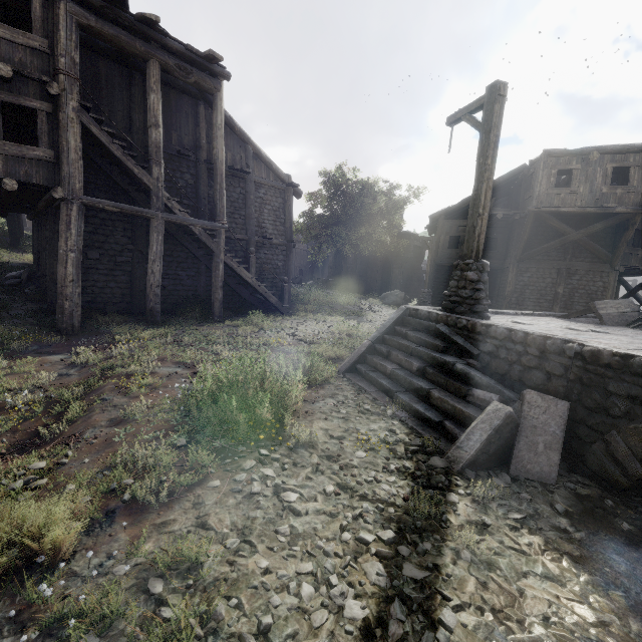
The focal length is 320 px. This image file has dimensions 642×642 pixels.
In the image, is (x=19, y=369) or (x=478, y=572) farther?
(x=19, y=369)

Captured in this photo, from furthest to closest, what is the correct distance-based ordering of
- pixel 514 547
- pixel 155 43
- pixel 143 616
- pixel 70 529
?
pixel 155 43
pixel 514 547
pixel 70 529
pixel 143 616

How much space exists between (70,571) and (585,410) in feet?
17.9

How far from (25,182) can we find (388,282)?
3301cm

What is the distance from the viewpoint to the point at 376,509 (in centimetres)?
313

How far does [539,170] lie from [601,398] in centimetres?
1799

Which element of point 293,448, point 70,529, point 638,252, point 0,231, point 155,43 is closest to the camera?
point 70,529

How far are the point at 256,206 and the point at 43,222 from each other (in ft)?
28.0

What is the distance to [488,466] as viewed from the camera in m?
4.04

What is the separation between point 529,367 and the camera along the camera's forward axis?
4750 mm

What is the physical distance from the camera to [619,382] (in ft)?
12.2

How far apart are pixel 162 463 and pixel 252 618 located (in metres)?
1.84

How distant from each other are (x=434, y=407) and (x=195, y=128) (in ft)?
47.8

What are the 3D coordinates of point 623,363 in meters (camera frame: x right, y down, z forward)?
(3.47, 0.49, 3.69)

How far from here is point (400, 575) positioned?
2473 millimetres

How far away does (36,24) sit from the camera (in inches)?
335

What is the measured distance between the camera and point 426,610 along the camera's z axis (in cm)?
222

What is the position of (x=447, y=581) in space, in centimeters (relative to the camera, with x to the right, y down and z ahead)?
(97, 199, 246)

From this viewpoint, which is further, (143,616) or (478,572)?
(478,572)

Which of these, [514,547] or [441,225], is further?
[441,225]

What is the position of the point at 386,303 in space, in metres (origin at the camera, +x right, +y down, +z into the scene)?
(4.71, -1.26, 23.03)

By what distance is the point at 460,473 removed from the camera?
3855 mm

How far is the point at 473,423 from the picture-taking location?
420cm
